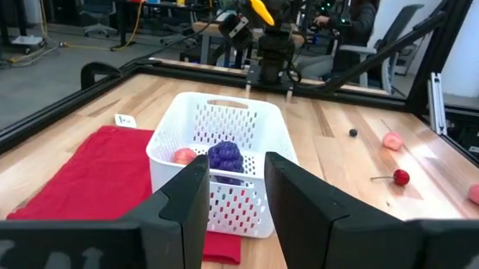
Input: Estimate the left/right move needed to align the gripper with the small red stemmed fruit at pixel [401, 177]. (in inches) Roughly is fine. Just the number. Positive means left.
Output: -11
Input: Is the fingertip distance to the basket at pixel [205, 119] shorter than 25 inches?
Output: Yes
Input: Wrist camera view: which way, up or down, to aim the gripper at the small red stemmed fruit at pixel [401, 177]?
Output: down
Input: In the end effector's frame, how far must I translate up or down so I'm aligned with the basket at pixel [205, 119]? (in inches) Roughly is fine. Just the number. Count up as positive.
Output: -4
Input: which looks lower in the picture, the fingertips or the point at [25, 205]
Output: The point at [25, 205]
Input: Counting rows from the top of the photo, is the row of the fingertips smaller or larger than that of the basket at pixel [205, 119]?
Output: Larger
